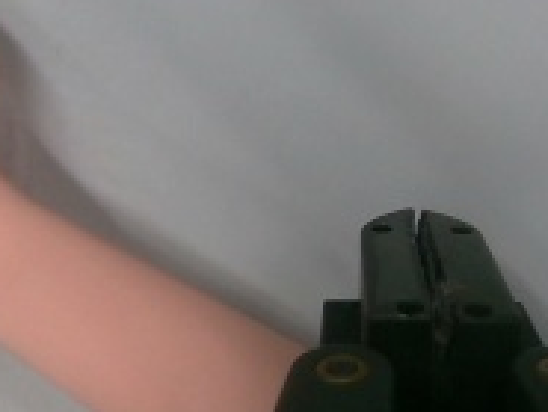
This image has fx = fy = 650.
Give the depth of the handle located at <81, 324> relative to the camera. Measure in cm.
9.4
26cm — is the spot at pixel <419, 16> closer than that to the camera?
yep
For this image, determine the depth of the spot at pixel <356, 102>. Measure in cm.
13.1
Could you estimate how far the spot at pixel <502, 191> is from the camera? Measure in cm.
12.4
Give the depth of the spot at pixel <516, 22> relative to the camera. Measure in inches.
5.4
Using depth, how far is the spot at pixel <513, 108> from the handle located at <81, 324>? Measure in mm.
93
